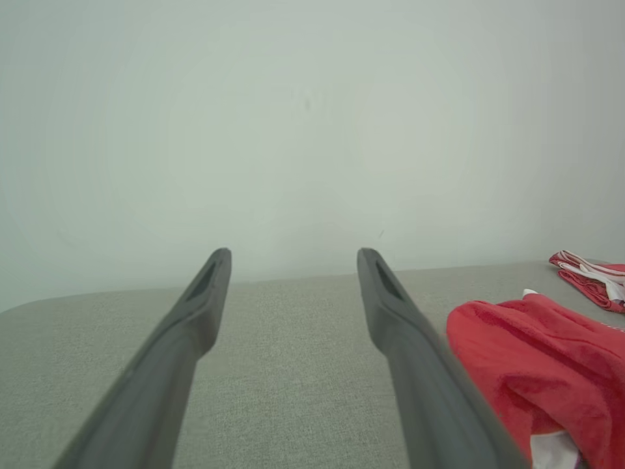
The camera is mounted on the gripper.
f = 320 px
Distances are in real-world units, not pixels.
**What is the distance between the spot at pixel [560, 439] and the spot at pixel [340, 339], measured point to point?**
roughly 18.2cm

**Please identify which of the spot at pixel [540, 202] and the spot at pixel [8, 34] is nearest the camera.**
The spot at pixel [8, 34], I think.

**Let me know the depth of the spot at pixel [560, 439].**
Close to 23.3cm.

